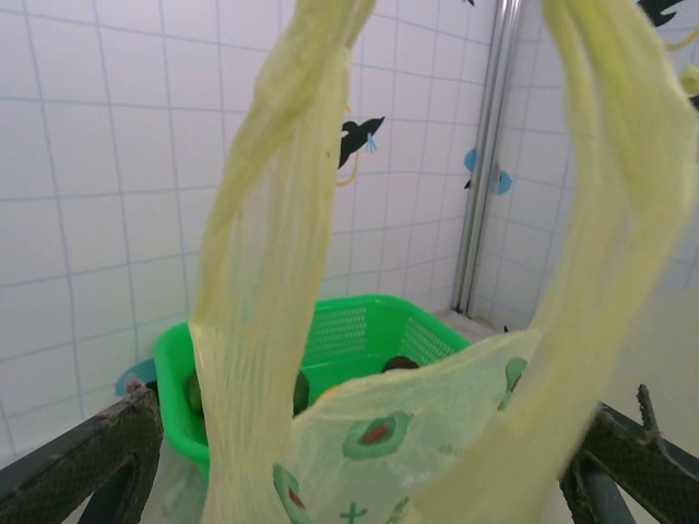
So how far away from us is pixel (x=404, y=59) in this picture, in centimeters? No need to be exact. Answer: 67
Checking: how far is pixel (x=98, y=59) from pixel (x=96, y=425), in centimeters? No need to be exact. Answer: 47
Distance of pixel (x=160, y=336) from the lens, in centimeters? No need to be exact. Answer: 55
